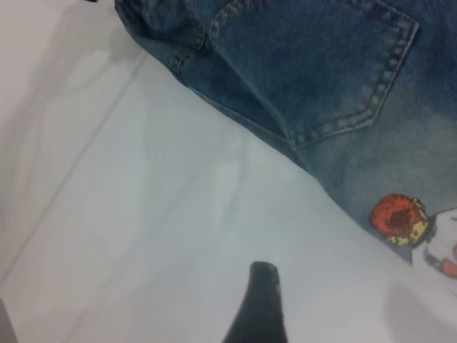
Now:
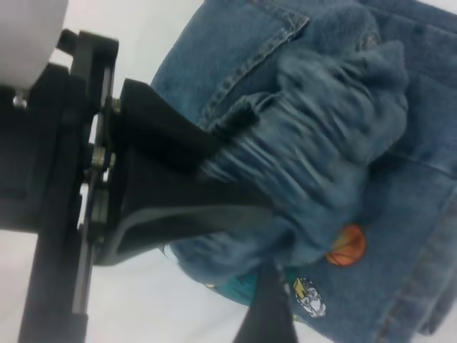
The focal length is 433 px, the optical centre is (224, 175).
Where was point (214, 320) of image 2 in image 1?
out of view
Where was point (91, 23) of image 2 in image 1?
out of view
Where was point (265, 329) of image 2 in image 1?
on the gripper
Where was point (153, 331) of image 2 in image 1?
out of view
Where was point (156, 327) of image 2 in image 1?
out of view
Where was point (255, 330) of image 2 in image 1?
on the gripper
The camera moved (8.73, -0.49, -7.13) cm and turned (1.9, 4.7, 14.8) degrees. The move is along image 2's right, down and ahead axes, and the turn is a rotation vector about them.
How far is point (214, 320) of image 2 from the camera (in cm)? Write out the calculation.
In image 1: out of view, so can't triangulate
Estimated depth ≈ 35.4 cm
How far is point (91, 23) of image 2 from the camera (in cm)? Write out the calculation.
In image 1: out of view, so can't triangulate
Estimated depth ≈ 47.9 cm
